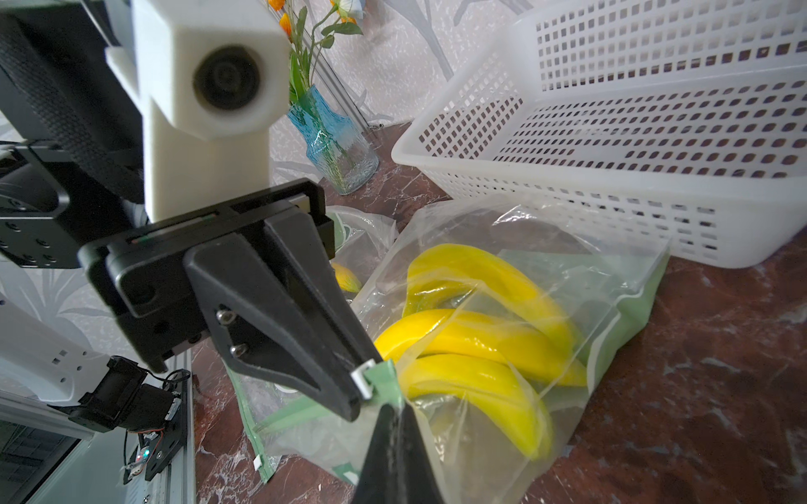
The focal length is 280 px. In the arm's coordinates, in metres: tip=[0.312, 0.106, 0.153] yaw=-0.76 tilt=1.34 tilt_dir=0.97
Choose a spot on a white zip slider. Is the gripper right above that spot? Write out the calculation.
White zip slider: at (362, 379)
Where the gripper would land: (524, 496)
Offset right in the image: about -0.006 m
Offset up in the image: about 0.009 m
Image right, in the arm's axes = (cos(yaw), sin(yaw)) = (cos(-0.76), sin(-0.76)) = (0.725, -0.689)
Image up, in the arm's axes = (-sin(yaw), cos(yaw)) = (0.689, 0.725)
Move = offset right * image right + offset up * image up = -0.006 * (0.725, -0.689) + 0.009 * (0.689, 0.725) = (0.002, 0.011) m
Goal = tip + move = (0.312, 0.106) + (0.002, 0.011) = (0.314, 0.117) m
Distance to move = sqrt(0.002^2 + 0.011^2) = 0.011 m
Lined up (within 0.02 m)? 0.011 < 0.02, so yes
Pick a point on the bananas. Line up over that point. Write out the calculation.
Bananas: at (472, 340)
Where the gripper would land: (524, 496)
Offset right in the image: about 0.008 m, after correcting for the viewing angle (in raw pixels, the point is left of the landing spot)
Offset up in the image: about 0.064 m
Image right, in the arm's axes = (cos(yaw), sin(yaw)) = (cos(-0.76), sin(-0.76)) = (0.725, -0.689)
Image up, in the arm's axes = (-sin(yaw), cos(yaw)) = (0.689, 0.725)
Move = offset right * image right + offset up * image up = 0.008 * (0.725, -0.689) + 0.064 * (0.689, 0.725) = (0.050, 0.041) m
Goal = tip + move = (0.312, 0.106) + (0.050, 0.041) = (0.362, 0.147) m
Distance to move = sqrt(0.050^2 + 0.041^2) = 0.065 m
Already lined up (within 0.02 m)? 0.065 >= 0.02, so no
